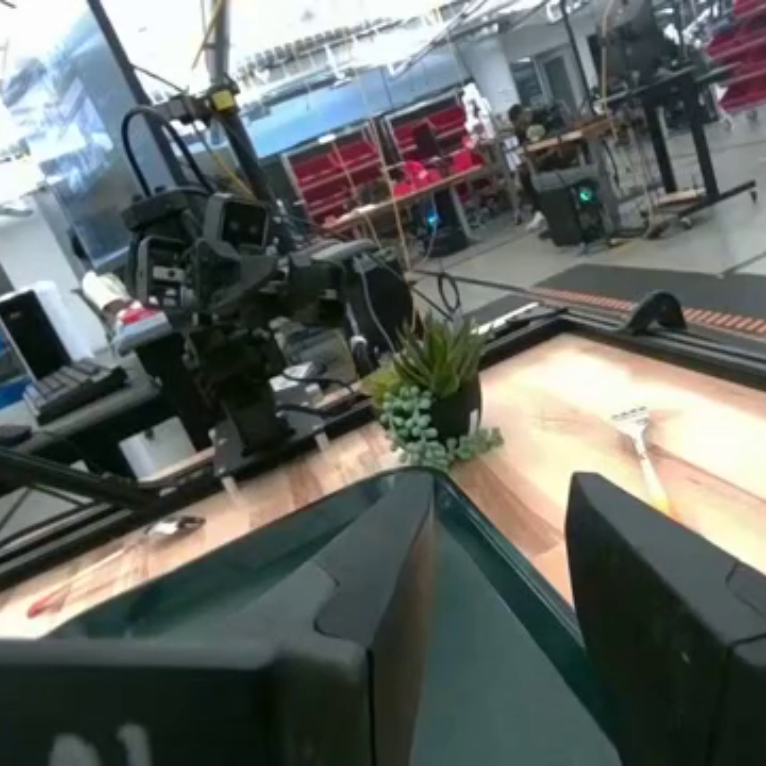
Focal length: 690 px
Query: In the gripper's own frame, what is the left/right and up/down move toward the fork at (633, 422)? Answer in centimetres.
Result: Shift 13.2 centimetres to the right and 14.4 centimetres down.
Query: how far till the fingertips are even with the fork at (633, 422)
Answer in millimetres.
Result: Around 357 millimetres forward.
